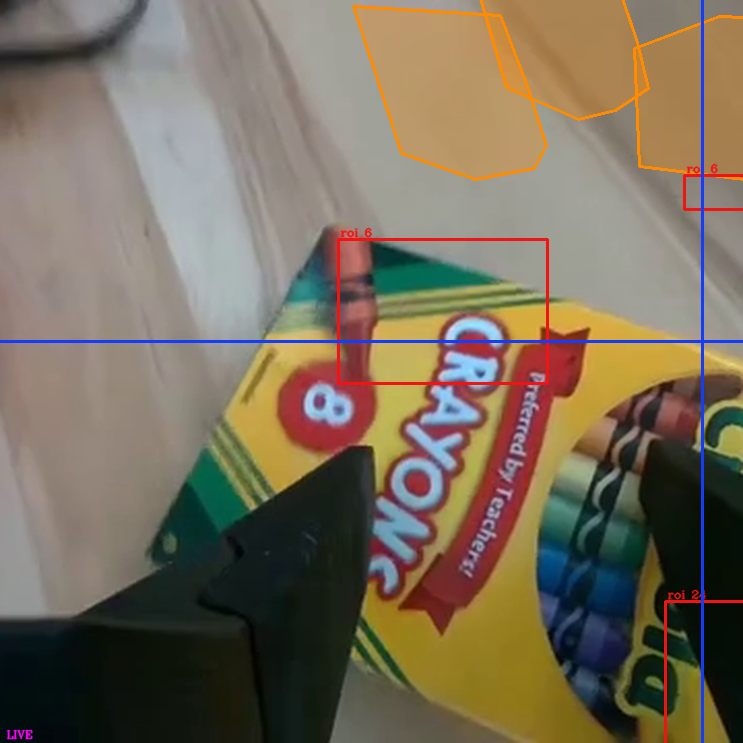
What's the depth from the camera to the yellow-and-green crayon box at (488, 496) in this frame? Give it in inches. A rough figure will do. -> 4
